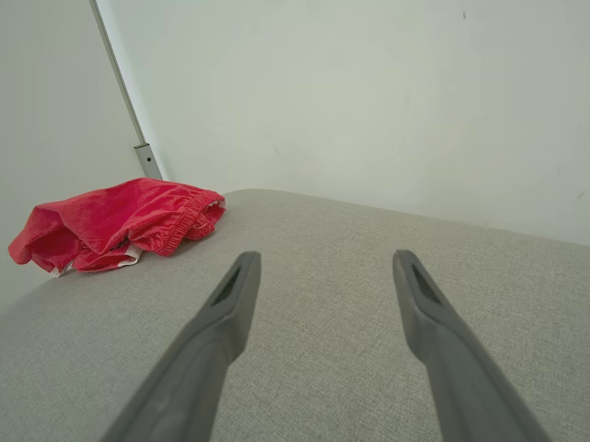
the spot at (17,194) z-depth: 89.0 cm
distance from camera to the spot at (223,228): 47.2 cm
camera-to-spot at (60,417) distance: 26.2 cm
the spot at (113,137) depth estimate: 101.3 cm
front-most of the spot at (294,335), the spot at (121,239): The spot at (294,335)
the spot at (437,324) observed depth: 7.5 cm
